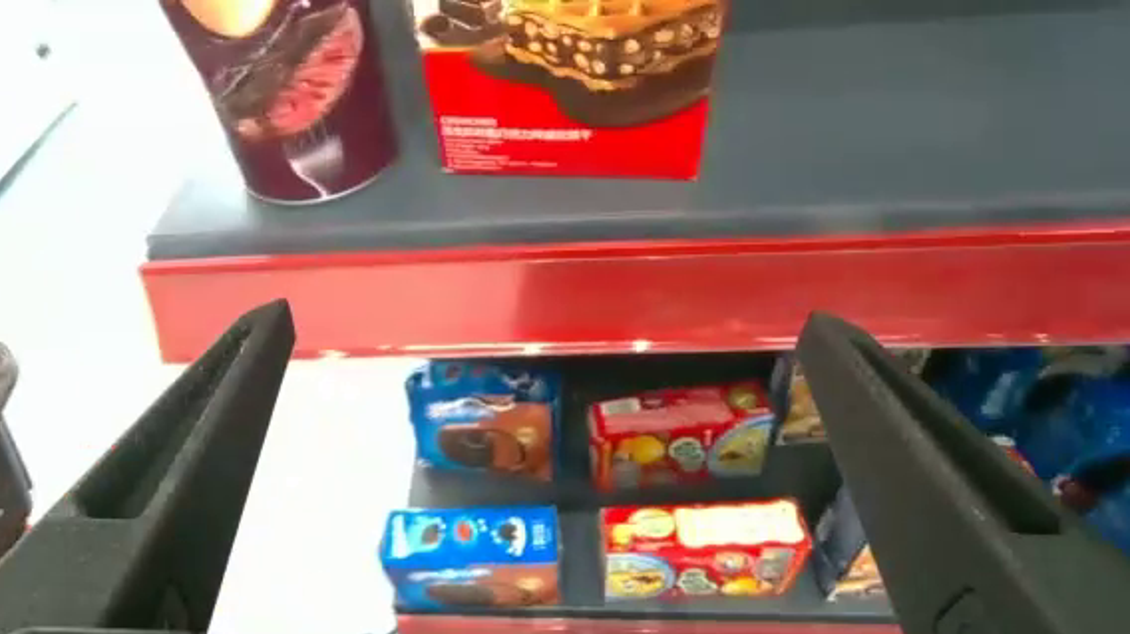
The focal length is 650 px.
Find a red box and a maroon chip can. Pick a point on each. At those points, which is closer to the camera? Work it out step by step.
Red box: at (689, 549), depth ≈ 45.2 cm
Maroon chip can: at (283, 52), depth ≈ 19.9 cm
Comparison: 19.9 < 45.2
Closer: maroon chip can
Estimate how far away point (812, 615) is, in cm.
47.9
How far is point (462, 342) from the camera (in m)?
0.231
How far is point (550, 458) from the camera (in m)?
0.559
